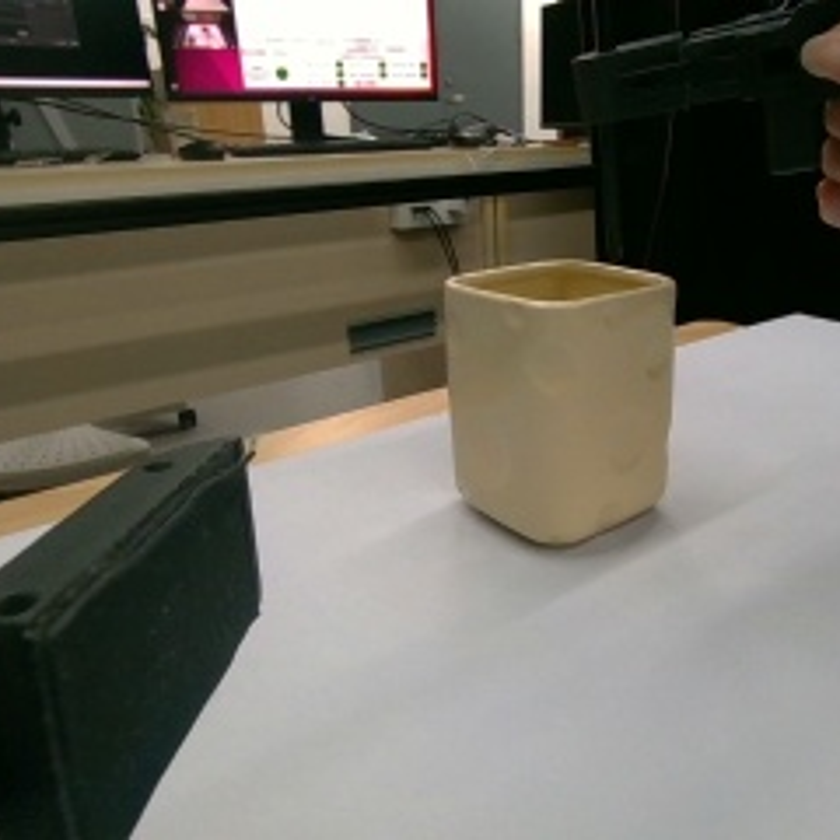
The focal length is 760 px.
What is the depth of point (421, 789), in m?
0.211
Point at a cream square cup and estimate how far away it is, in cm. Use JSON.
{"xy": [561, 400], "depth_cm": 29.7}
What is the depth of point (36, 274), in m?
1.205
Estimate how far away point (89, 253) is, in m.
1.244
